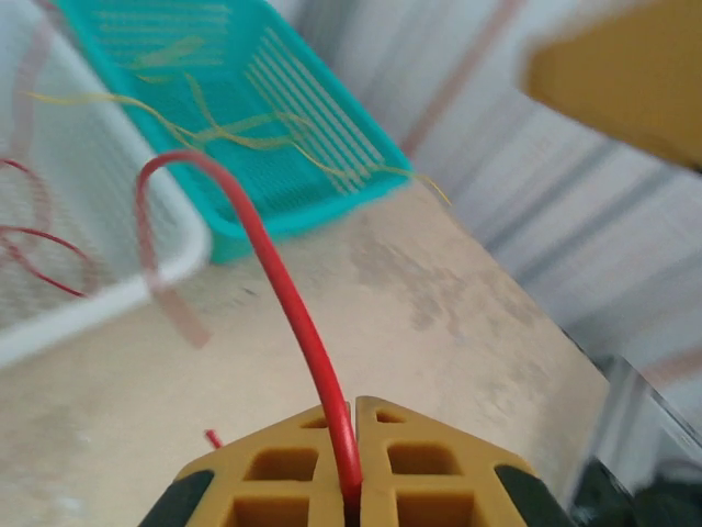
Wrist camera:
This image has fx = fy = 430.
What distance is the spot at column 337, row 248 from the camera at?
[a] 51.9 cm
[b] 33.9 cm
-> a
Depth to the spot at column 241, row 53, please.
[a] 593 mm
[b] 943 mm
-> a
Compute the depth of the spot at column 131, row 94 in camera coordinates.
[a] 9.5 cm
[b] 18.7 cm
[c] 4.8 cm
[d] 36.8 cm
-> d
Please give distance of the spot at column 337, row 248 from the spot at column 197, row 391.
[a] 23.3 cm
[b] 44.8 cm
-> a
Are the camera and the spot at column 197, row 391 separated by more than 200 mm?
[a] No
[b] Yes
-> b
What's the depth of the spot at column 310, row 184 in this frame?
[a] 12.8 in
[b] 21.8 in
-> b
